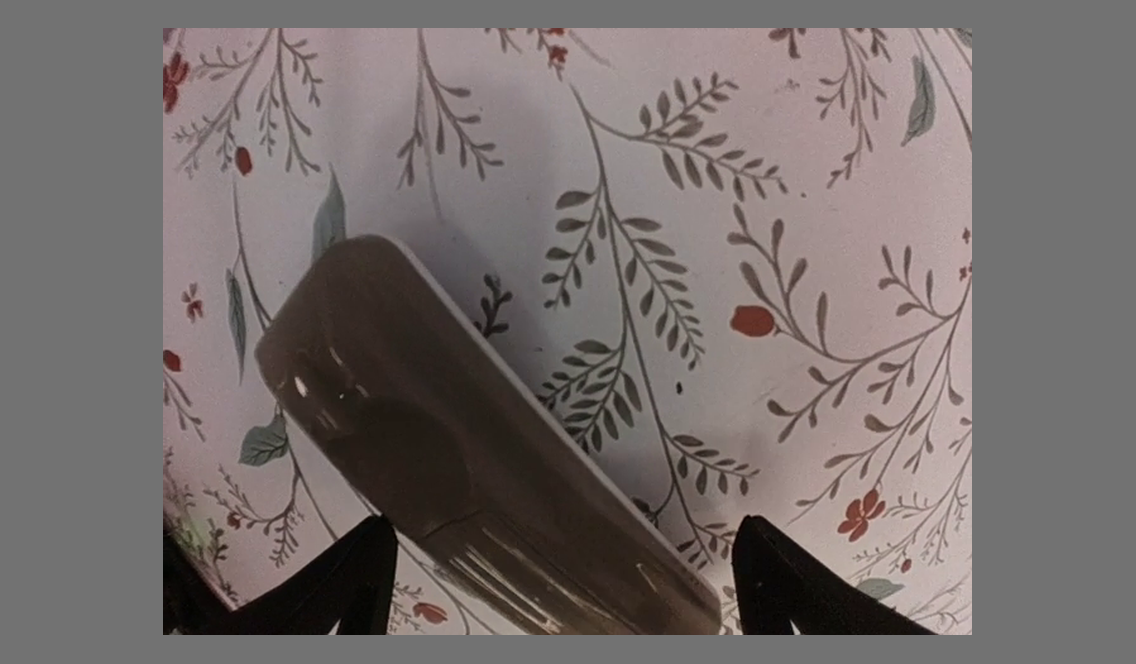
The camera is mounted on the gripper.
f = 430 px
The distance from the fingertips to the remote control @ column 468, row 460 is 0.037m.
